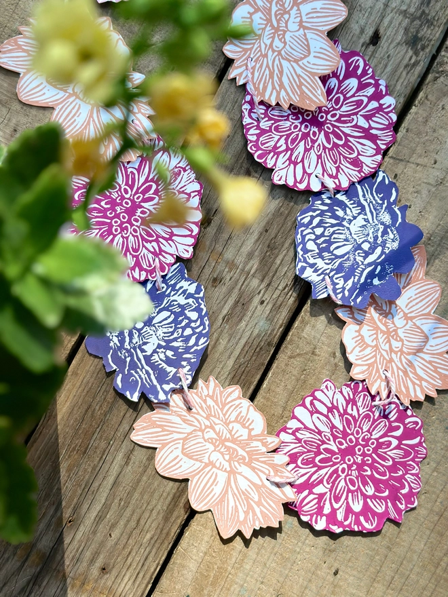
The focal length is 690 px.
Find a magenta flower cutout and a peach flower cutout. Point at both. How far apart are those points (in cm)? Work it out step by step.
Magenta flower cutout: at (353, 458), depth ≈ 40.2 cm
Peach flower cutout: at (219, 456), depth ≈ 39.9 cm
Gap in the image plane ≈ 7.7 cm
Depth gap = 40.2 - 39.9 = 0.3 cm
Distance = √(gap in the image plane² + depth gap²) = √(7.7² + 0.3²) = 7.7 cm
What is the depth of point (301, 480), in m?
0.399
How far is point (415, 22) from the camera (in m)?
0.405
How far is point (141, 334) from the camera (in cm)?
40.1
